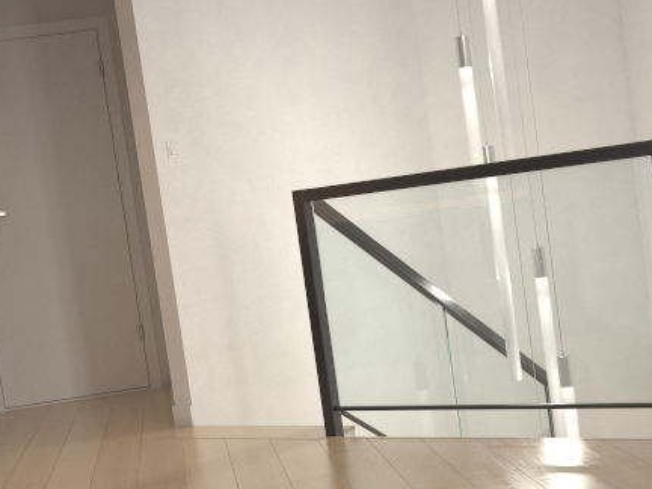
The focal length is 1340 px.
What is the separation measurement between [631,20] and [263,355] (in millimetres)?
3038

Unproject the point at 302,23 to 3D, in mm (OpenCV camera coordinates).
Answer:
(-121, -1142, 7000)

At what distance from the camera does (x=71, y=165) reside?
7602 millimetres

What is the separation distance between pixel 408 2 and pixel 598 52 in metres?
1.17

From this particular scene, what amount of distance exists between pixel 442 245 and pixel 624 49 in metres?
3.48

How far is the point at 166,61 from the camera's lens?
6.19m

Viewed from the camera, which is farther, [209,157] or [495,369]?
[209,157]

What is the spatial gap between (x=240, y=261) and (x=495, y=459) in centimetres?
227

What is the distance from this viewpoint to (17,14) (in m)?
7.55

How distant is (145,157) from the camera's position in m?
6.11

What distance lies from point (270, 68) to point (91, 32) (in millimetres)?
1369

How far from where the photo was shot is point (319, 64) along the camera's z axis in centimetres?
708

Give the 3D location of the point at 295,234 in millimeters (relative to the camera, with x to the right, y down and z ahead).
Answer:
(-157, -48, 6807)

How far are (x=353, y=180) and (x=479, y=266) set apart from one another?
2.41m

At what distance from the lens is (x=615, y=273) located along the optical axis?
4566 millimetres

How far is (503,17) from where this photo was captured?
7885mm

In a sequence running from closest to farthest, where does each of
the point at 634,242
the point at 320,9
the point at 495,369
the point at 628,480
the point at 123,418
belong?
the point at 628,480 < the point at 634,242 < the point at 495,369 < the point at 123,418 < the point at 320,9

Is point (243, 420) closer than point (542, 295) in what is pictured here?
No

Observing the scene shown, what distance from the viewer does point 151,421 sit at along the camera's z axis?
21.1 ft

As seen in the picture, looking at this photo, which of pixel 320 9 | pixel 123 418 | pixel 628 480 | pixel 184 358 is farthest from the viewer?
pixel 320 9

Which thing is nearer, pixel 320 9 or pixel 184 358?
pixel 184 358

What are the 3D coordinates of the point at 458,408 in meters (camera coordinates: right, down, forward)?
(0.50, 0.62, 5.01)

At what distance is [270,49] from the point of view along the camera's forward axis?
22.2 feet
